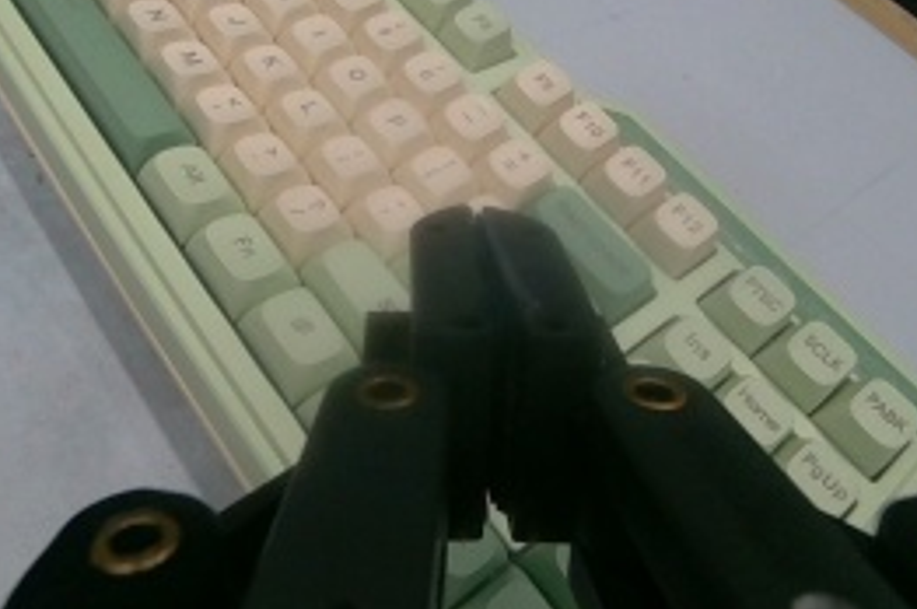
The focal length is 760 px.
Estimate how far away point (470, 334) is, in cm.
8.2
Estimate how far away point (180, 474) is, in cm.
16.5
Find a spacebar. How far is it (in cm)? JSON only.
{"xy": [141, 124], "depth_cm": 18.4}
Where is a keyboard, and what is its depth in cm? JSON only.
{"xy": [274, 89], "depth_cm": 20.3}
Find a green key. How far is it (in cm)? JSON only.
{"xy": [610, 264], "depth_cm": 18.8}
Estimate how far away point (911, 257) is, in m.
0.28
